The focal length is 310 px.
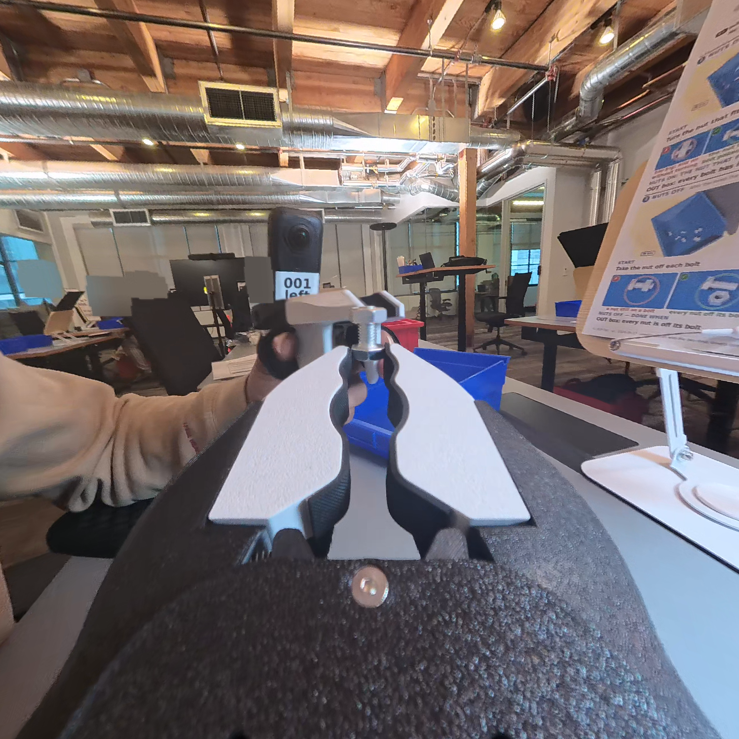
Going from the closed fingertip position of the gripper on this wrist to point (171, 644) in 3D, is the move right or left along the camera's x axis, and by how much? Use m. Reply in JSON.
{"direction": "left", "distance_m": 0.028}

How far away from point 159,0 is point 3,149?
3.114 metres

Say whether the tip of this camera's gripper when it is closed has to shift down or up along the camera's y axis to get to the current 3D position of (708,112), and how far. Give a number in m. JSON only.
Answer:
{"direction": "up", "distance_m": 0.246}

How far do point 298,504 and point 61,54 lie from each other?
502.9 centimetres

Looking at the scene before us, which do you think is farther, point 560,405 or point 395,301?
point 560,405

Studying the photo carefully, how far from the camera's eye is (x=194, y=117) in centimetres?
292.8

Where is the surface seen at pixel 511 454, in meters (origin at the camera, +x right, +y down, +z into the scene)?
(0.036, 0.021, 0.078)

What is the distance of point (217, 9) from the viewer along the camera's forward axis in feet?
8.711

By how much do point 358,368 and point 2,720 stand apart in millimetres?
297

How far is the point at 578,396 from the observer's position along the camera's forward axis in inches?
78.03

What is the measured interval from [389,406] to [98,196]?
6440mm

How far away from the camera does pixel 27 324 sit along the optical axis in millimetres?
3325

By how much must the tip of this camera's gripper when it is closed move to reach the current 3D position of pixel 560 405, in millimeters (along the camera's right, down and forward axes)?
(362, 77, 441)

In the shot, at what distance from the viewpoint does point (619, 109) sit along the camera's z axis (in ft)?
11.606

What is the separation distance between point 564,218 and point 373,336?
5.878 meters

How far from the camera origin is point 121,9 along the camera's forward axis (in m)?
2.340

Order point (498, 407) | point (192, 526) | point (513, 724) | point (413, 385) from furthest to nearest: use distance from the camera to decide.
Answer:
point (498, 407)
point (413, 385)
point (192, 526)
point (513, 724)

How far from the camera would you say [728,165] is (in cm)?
28.5

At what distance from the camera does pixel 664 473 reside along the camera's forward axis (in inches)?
14.35

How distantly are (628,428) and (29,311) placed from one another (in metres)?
5.134

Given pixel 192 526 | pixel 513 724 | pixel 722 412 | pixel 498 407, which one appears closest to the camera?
pixel 513 724

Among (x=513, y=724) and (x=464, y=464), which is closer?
(x=513, y=724)

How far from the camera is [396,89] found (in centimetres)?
334.4

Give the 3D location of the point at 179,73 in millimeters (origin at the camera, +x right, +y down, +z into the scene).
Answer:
(-1980, -3077, 3225)

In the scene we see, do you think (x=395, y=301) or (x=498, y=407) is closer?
(x=395, y=301)

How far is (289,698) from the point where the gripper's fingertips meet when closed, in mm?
117

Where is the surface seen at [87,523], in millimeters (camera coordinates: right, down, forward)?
(-285, 156, 314)
